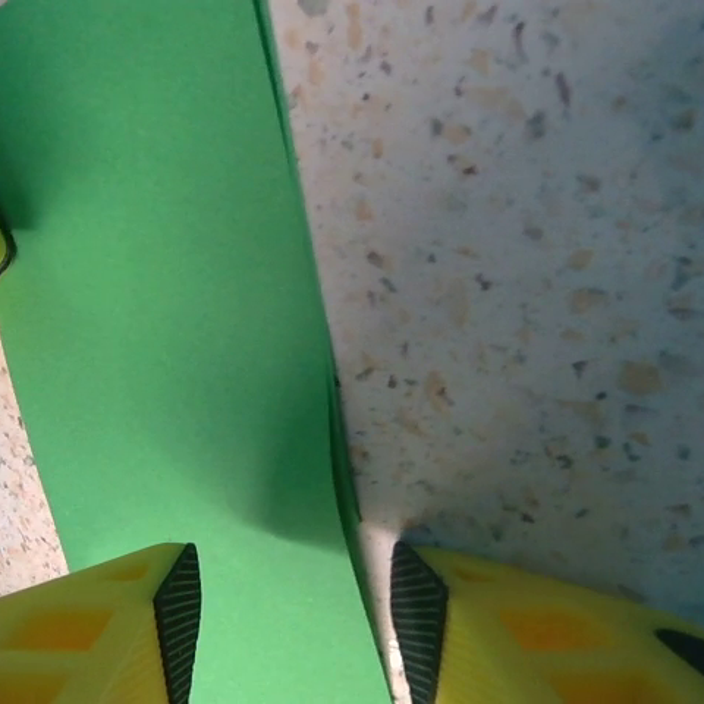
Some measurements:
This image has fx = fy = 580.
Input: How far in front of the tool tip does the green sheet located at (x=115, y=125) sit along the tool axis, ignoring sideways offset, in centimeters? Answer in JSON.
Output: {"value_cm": 3.8}
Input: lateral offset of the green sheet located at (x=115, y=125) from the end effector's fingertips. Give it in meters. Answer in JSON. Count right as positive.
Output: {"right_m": -0.032}
